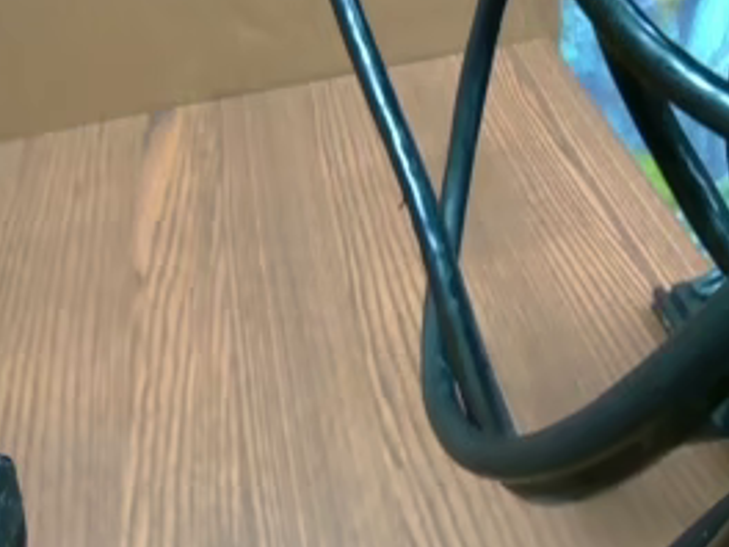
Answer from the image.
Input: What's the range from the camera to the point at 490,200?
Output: 74.3 cm
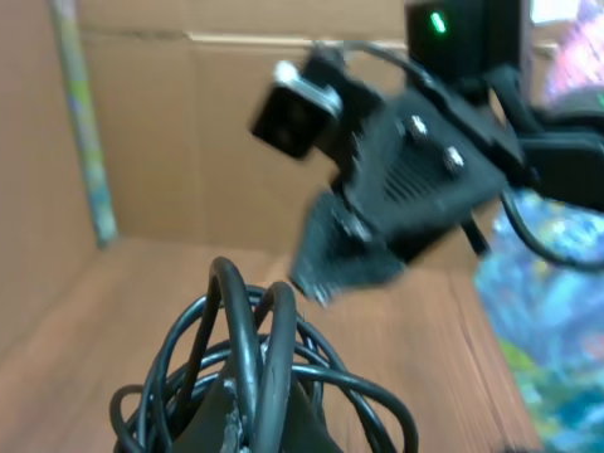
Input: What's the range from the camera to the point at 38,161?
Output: 65.4 cm
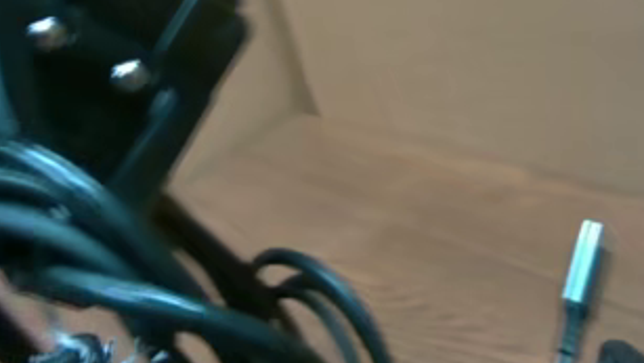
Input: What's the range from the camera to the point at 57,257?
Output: 11.8 cm
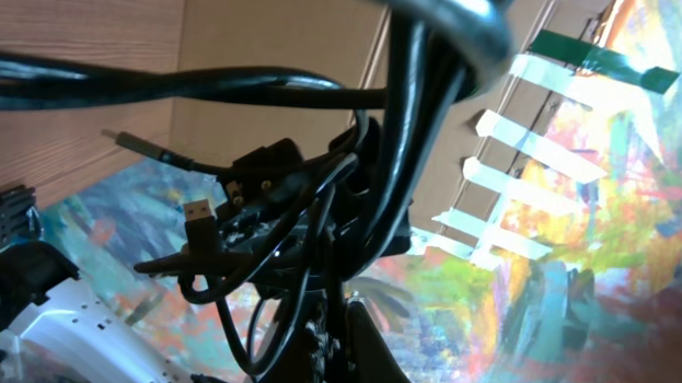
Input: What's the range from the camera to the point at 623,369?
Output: 107.1 cm
